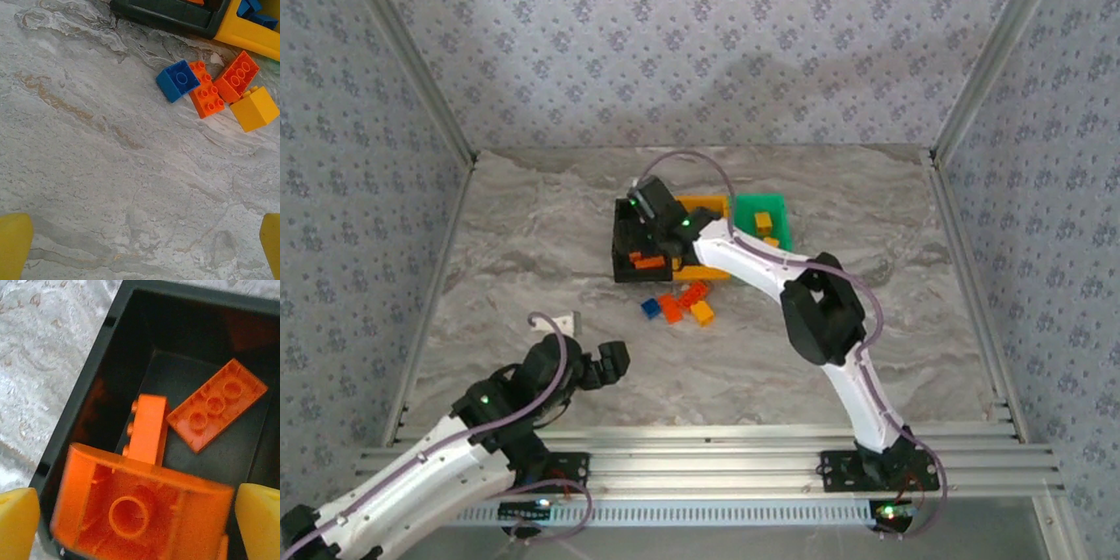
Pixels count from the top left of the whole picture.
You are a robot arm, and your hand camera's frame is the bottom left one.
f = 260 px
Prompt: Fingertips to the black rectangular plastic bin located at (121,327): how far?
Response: approximately 99 mm

